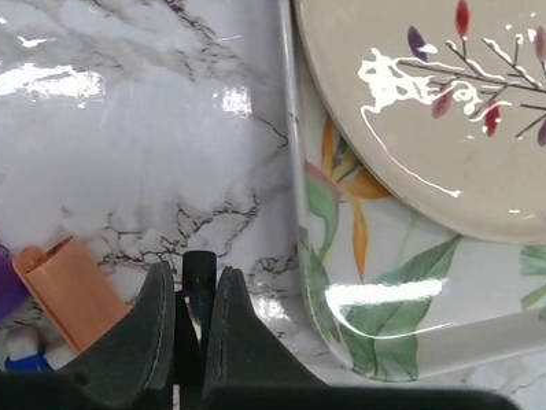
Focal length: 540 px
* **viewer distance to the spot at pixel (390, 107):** 8.0 inches.
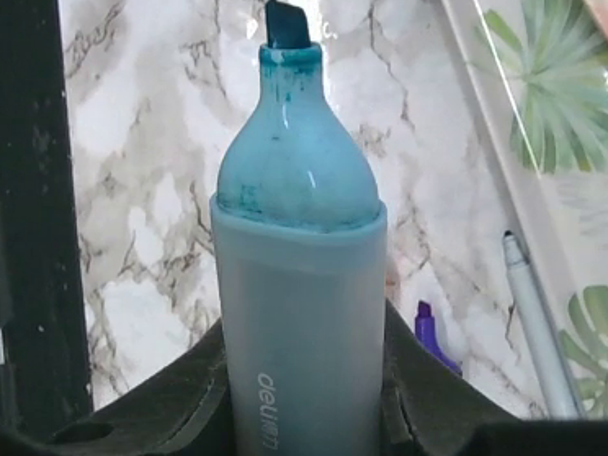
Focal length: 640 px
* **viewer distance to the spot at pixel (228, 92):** 11.0 inches.
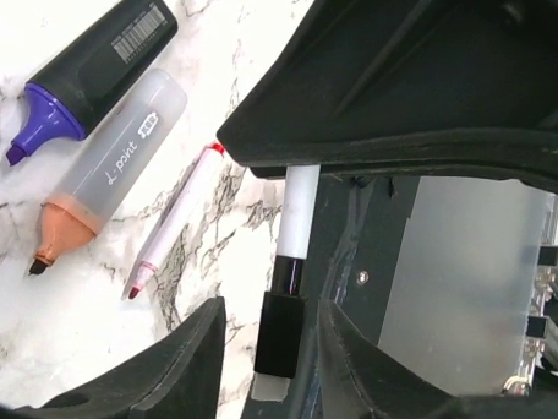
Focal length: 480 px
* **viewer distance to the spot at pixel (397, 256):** 15.3 inches.
